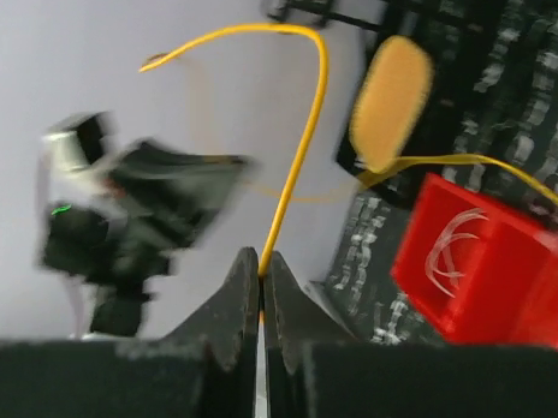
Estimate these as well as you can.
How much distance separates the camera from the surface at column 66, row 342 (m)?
0.034
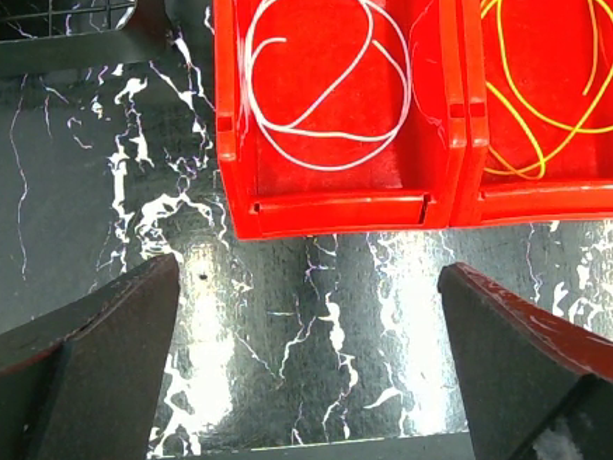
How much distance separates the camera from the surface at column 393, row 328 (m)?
0.337
